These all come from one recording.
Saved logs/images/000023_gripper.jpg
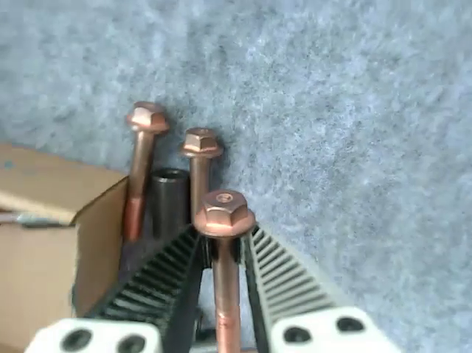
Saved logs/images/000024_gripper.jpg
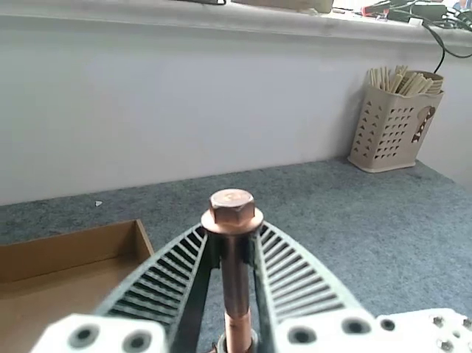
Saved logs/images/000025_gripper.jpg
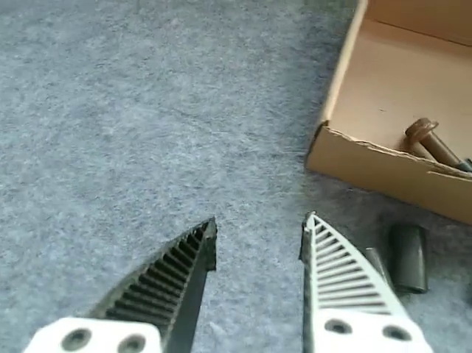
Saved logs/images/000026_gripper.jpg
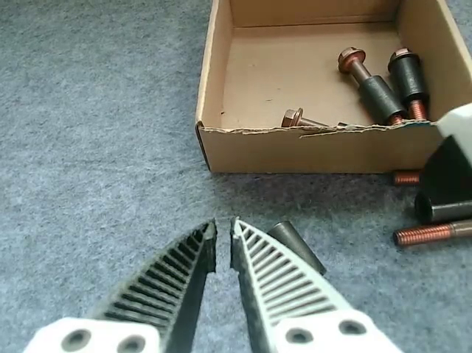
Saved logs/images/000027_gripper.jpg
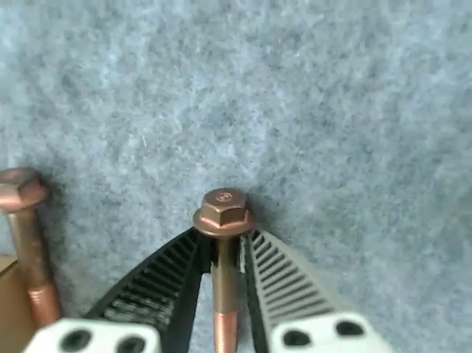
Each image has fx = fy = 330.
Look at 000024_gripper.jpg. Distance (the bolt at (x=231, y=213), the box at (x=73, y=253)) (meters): 0.311
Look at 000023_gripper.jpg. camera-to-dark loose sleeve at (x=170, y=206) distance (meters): 0.157
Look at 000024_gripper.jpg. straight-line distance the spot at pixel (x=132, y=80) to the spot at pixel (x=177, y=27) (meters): 0.090
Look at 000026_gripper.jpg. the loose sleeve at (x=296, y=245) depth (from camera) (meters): 0.176
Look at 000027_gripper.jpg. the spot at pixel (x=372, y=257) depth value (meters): 0.118
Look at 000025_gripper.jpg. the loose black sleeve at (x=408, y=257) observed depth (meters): 0.178
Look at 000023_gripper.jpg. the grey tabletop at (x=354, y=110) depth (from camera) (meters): 0.145
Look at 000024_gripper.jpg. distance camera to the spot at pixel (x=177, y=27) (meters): 0.426
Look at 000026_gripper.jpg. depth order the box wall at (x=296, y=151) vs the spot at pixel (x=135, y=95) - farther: spot at pixel (x=135, y=95)
